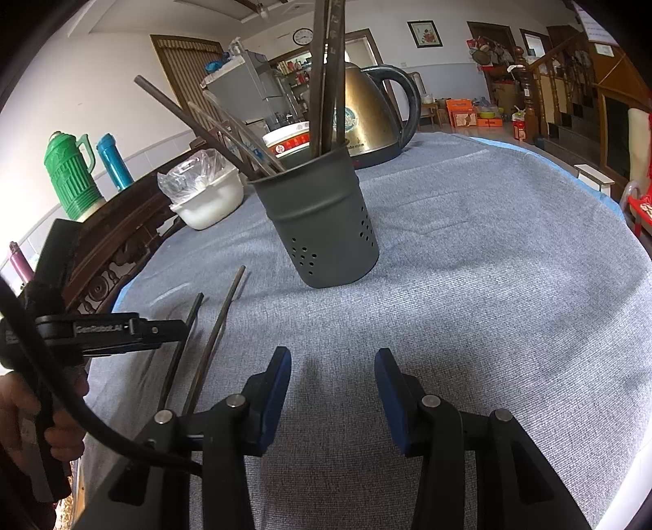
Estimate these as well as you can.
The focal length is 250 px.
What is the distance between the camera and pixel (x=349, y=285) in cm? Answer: 19.3 centimetres.
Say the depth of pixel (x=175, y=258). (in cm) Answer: 42.7 centimetres.
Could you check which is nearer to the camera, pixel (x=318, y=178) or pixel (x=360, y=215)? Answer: Pixel (x=318, y=178).
